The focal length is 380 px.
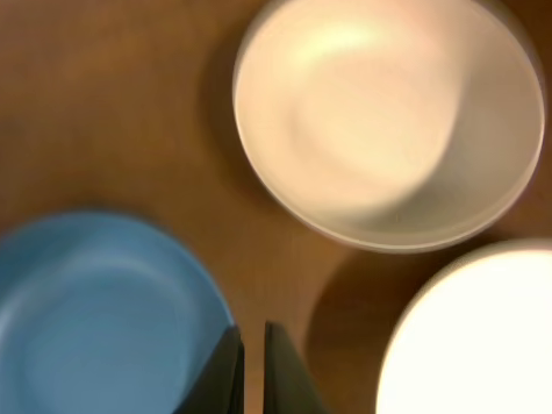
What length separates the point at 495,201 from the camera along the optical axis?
0.25 meters

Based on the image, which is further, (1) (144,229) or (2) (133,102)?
(2) (133,102)

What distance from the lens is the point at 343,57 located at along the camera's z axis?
0.31 meters

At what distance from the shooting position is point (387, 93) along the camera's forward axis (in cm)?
30.8

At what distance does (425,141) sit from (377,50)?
0.274 feet

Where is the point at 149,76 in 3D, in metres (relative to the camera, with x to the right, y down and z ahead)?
(-0.106, -0.110, 0.308)

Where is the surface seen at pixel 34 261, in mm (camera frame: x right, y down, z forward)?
(-175, 39, 257)

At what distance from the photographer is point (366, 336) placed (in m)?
0.27

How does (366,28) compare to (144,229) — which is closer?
(144,229)

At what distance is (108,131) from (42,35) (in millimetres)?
117

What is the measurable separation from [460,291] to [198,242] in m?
0.19

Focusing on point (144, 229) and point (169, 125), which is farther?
point (169, 125)

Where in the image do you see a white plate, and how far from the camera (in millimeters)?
(509, 337), 268 millimeters

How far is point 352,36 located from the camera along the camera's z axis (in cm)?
30.7

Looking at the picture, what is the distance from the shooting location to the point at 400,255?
0.28m

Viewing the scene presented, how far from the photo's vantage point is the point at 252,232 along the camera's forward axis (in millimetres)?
279

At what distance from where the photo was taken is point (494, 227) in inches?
11.32

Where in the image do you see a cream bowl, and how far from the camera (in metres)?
(387, 120), 0.303 metres
